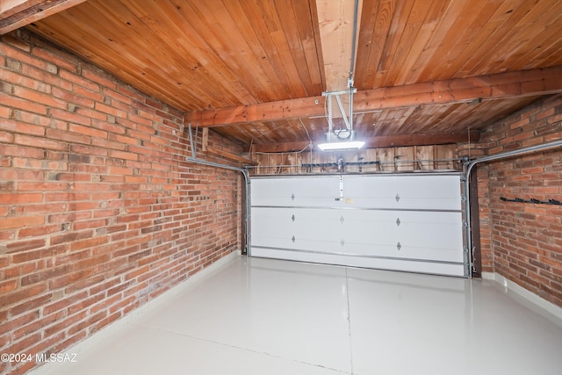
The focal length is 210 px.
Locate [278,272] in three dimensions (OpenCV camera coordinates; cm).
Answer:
(-4, 150, 364)

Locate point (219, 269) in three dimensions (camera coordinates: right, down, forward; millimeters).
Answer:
(-1111, 1465, 3717)

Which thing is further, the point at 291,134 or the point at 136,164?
the point at 291,134

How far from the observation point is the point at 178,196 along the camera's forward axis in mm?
2840

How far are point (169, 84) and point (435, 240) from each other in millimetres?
4567

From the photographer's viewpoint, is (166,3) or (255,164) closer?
(166,3)

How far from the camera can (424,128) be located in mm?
3416

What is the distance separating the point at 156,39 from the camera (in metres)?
1.46

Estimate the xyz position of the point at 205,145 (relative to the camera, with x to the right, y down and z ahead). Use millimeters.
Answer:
(-1113, -625, 3070)

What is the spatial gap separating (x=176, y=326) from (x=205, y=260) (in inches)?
51.9

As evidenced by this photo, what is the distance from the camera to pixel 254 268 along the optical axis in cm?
383

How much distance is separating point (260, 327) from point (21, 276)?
190 centimetres

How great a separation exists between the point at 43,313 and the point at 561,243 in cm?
482

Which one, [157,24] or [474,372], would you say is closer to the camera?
[157,24]

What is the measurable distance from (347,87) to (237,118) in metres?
1.38

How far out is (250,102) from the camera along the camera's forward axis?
2533 millimetres

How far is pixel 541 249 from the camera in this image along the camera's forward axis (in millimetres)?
2465

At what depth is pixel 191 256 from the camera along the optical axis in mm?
3086

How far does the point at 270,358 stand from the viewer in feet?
5.67

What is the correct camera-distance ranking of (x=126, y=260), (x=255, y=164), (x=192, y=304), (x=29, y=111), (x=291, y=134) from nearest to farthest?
(x=29, y=111) < (x=126, y=260) < (x=192, y=304) < (x=291, y=134) < (x=255, y=164)

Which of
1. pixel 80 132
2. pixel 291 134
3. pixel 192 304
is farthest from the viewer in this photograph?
pixel 291 134

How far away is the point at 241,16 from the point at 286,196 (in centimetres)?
339

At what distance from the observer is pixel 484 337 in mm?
1980
